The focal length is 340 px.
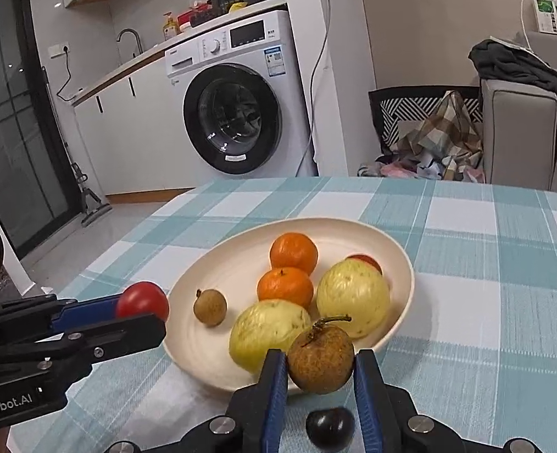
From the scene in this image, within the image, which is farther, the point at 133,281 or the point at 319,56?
the point at 319,56

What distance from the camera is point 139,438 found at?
7.15 inches

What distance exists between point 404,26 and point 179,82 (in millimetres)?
1104

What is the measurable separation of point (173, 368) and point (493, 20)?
5.888 feet

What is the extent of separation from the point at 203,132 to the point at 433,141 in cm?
104.9

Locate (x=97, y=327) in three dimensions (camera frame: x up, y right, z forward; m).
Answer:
(-0.042, -0.085, 0.134)

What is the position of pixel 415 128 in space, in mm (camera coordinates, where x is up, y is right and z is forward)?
(506, 660, 1533)

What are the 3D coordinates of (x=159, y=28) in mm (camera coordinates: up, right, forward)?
(1510, -921, 2116)

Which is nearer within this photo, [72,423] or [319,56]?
[72,423]

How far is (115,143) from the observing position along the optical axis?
2.11m

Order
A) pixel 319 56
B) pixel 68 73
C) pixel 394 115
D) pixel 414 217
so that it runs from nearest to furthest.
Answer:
1. pixel 414 217
2. pixel 319 56
3. pixel 394 115
4. pixel 68 73

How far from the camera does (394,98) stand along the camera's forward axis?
1.56 m

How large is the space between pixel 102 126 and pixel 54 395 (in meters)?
2.44

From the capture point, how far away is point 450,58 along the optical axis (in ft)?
4.46

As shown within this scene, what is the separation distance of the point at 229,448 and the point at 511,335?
0.21m

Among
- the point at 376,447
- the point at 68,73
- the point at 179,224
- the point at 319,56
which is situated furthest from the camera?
the point at 68,73

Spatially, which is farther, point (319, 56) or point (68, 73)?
point (68, 73)

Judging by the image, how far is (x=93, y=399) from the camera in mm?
219

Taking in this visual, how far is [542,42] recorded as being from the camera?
1018 mm

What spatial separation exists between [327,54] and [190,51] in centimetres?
60.9

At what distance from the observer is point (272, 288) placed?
24.1cm

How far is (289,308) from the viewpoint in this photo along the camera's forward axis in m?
0.20

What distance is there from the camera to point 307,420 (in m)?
0.16
